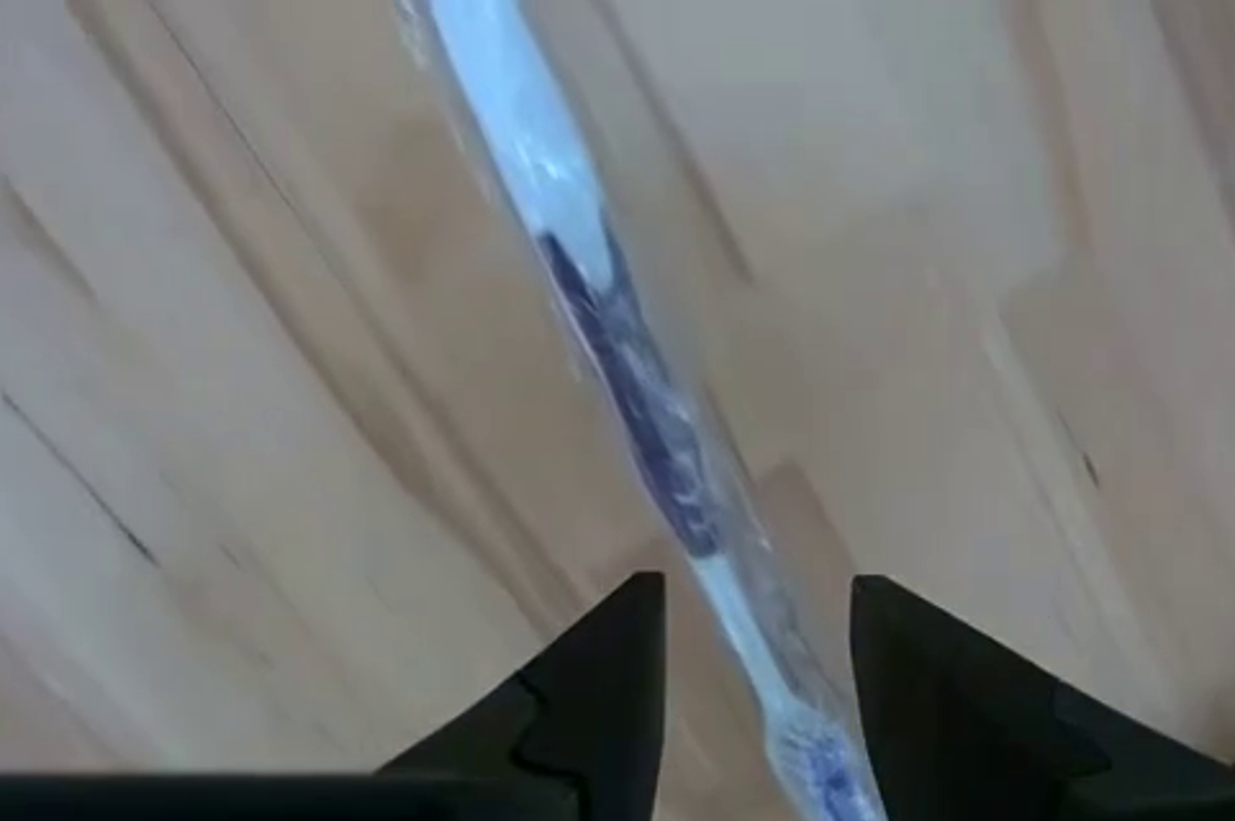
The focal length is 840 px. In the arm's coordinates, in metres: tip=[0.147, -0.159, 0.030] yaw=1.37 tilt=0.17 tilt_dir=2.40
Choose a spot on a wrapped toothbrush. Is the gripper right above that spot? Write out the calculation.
Wrapped toothbrush: at (666, 447)
Going straight down, the gripper lands at: (718, 513)
Offset right in the picture ≈ -0.010 m
Offset up in the picture ≈ 0.012 m
Picture right, in the arm's axes = (cos(yaw), sin(yaw)) = (cos(1.37), sin(1.37)) = (0.199, 0.980)
Picture up, in the arm's axes = (-sin(yaw), cos(yaw)) = (-0.980, 0.199)
Move = offset right × picture right + offset up × picture up = -0.010 × (0.199, 0.980) + 0.012 × (-0.980, 0.199) = (-0.014, -0.007) m
Goal = tip + move = (0.147, -0.159) + (-0.014, -0.007) = (0.133, -0.166) m
Length of the move = √((-0.014)² + (-0.007)²) = 0.016 m
Lined up (within 0.02 m)? 0.016 < 0.02, so yes
